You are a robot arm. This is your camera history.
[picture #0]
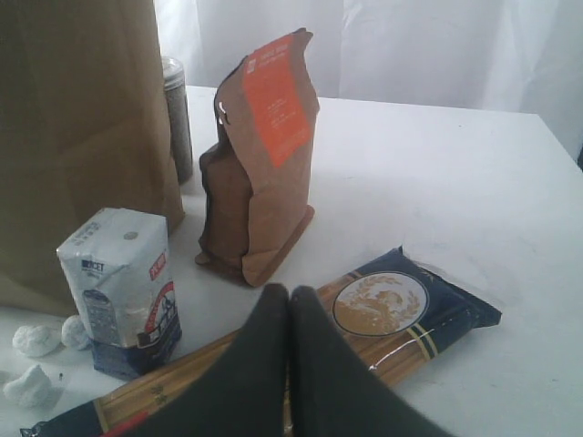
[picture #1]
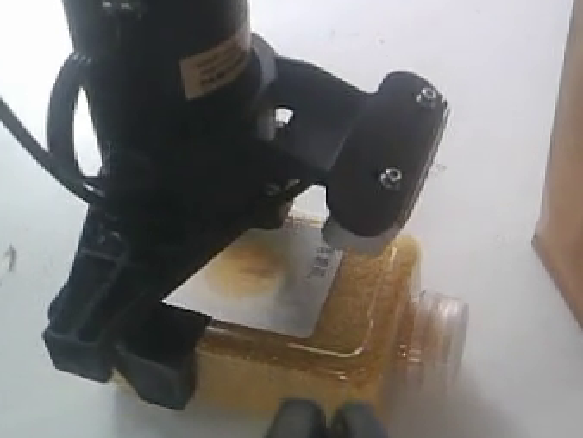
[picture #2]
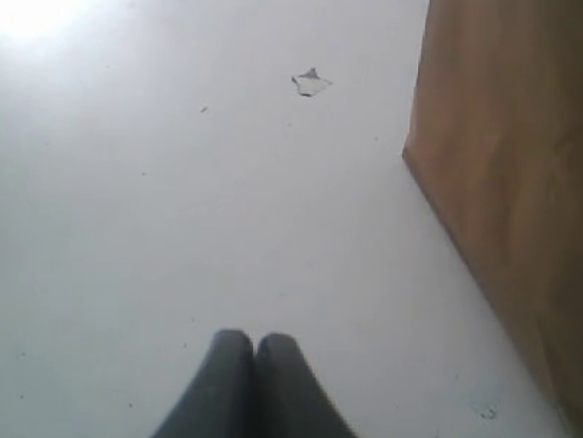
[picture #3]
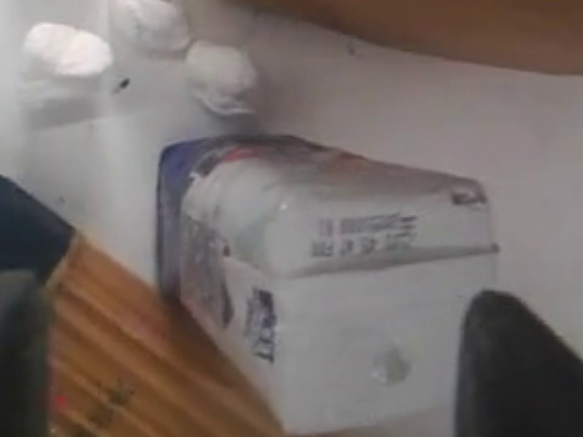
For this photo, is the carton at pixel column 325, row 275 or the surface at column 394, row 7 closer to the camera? the carton at pixel column 325, row 275
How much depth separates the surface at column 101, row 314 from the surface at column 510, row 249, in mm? 59 millimetres
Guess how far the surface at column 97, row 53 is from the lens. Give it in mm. 262 millimetres
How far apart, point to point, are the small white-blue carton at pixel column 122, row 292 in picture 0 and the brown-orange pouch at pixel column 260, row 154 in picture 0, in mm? 130 millimetres
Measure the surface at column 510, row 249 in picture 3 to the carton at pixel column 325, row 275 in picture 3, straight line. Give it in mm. 154 millimetres
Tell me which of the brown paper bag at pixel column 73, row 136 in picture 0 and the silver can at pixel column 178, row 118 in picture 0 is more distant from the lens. the silver can
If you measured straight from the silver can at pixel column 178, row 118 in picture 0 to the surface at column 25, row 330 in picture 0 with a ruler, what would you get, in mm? 244 millimetres
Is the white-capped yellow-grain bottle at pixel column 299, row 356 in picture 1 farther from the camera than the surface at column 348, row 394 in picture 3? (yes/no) yes
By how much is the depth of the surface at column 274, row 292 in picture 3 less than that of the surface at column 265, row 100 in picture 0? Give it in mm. 146 millimetres
